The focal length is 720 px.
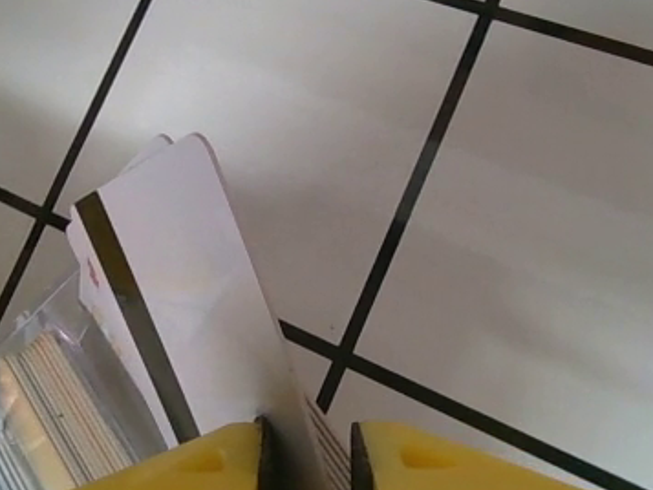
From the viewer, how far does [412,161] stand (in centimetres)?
19.1

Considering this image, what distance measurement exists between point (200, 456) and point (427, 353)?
0.109 meters

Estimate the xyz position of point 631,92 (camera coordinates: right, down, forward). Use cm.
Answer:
(7.7, -3.8, 18.1)

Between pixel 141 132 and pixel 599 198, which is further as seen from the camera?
pixel 141 132

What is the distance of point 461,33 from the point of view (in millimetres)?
193

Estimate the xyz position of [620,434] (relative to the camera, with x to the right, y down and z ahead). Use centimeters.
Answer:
(6.8, 4.3, 17.1)

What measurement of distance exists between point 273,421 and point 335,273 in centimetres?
9.9

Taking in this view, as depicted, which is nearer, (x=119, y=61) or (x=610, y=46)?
(x=610, y=46)

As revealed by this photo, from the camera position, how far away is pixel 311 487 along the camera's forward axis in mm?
92

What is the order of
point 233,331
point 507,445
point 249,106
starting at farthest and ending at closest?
point 249,106 → point 507,445 → point 233,331

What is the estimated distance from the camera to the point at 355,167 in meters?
0.194

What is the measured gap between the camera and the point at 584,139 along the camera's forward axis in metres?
0.182

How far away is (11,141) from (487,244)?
14.7cm

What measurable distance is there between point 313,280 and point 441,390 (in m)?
0.043

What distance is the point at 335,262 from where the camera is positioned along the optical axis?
192mm

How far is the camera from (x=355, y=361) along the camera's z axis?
0.187m

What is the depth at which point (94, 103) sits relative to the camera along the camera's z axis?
0.707 ft
